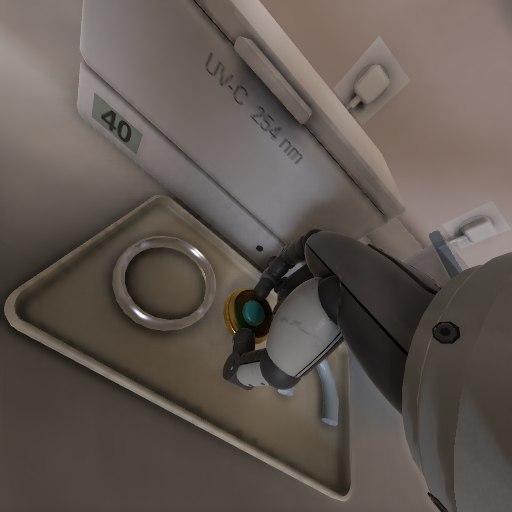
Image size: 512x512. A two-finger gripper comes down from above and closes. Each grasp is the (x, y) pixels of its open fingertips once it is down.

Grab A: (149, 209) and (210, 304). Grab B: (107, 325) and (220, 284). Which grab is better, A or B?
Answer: B

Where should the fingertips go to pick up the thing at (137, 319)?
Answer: [[134, 232], [199, 341]]

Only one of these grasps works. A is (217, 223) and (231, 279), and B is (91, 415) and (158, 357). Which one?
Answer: B

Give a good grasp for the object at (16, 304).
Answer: [[197, 459], [220, 399]]

